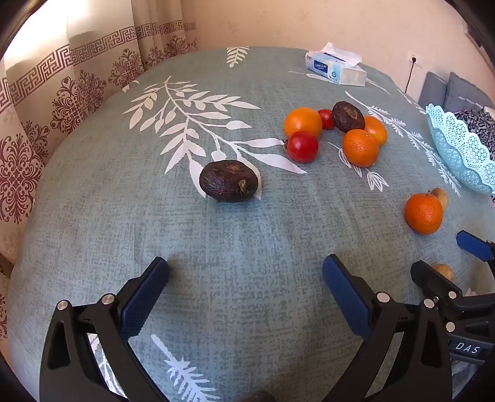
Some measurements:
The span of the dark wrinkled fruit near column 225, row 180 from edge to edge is 4.0 centimeters.
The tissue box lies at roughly 30.0 centimeters from the camera.
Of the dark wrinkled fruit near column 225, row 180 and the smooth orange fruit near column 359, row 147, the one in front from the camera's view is the dark wrinkled fruit.
